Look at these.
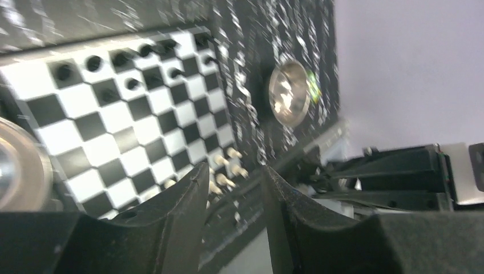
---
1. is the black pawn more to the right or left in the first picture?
left
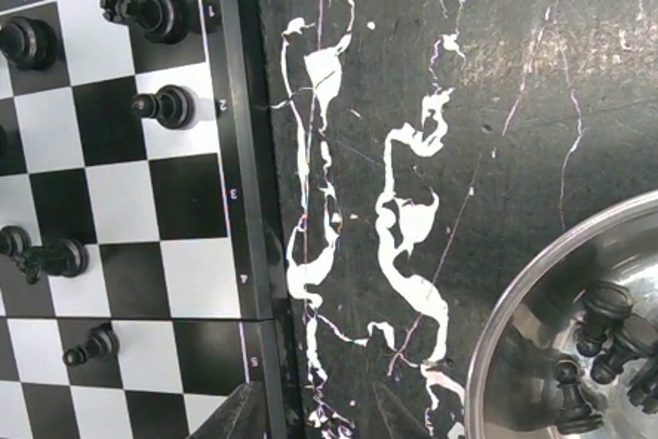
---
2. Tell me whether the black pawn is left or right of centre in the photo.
right
